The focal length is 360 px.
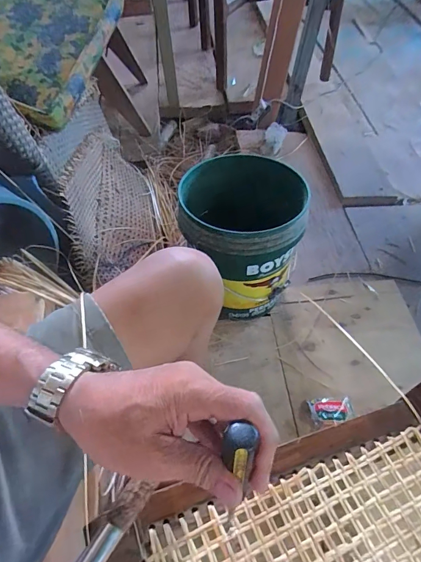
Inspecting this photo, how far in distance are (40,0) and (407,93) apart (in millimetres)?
1636

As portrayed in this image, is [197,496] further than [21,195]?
No

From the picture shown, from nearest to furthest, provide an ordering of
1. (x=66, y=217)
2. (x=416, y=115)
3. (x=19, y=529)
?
(x=19, y=529), (x=66, y=217), (x=416, y=115)

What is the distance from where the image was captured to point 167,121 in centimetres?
156.7

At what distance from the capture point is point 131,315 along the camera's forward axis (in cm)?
43.0

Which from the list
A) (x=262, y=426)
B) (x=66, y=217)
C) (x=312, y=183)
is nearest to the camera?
(x=262, y=426)

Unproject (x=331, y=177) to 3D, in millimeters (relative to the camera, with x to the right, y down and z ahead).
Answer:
(445, -379, 1338)

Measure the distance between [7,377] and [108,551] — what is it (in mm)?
153

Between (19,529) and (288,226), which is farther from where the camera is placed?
(288,226)

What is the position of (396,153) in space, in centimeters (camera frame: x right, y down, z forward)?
(74.7, -50.9, 145.7)

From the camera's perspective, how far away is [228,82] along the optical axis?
165.4 centimetres

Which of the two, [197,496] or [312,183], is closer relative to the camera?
[197,496]

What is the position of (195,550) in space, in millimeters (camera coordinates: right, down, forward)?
(-13, 240, 324)

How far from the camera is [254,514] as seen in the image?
1.122ft

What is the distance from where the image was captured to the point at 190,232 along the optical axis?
2.473 feet

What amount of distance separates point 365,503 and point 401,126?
165.0 centimetres

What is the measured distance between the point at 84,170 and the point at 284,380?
0.707m

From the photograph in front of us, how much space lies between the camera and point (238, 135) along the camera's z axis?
4.926ft

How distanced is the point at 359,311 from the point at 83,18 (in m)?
0.967

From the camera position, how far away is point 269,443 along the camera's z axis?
23.3 cm

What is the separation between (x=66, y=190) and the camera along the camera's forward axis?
78.5 cm

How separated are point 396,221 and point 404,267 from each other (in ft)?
0.636

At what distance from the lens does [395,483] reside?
0.366 meters
